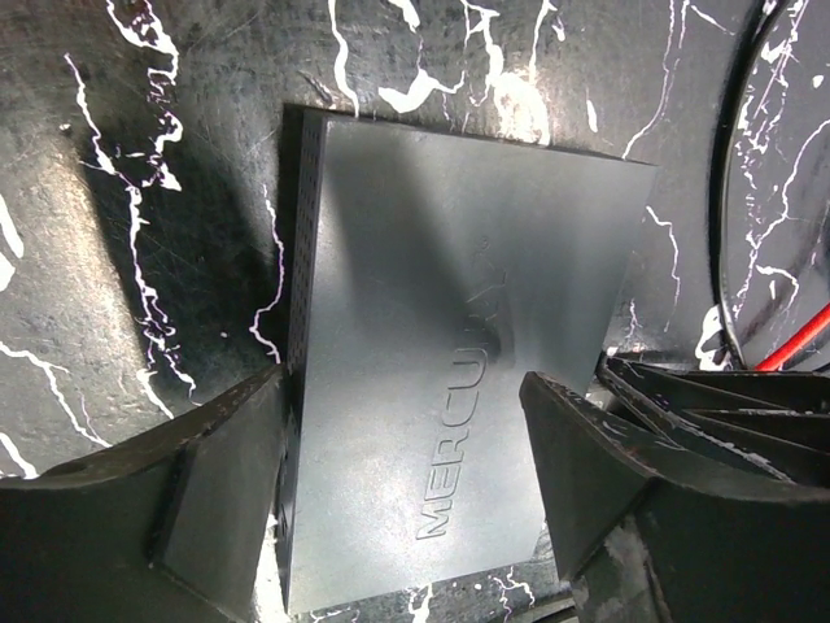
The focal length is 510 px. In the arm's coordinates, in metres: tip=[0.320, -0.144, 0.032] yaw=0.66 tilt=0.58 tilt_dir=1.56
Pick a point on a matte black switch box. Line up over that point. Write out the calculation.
Matte black switch box: pixel (459, 262)
Where the gripper would land: (410, 381)
Gap right in the image ≈ 0.012 m
Gap up in the image ≈ 0.036 m
Image right, in the arm's axes = (cos(yaw), sin(yaw)) = (cos(0.66), sin(0.66)) = (0.790, 0.613)
Image up, in the arm's axes = (-sin(yaw), cos(yaw)) = (-0.613, 0.790)
Move = gap right × image right + gap up × image up = 0.012 × (0.790, 0.613) + 0.036 × (-0.613, 0.790) = (-0.013, 0.036) m
New position = tip + move = (0.320, -0.144) + (-0.013, 0.036) = (0.307, -0.108) m
Distance to move = √((-0.013)² + 0.036²) = 0.038 m
Lined up to begin with (within 0.02 m)? 0.038 ≥ 0.02, so no
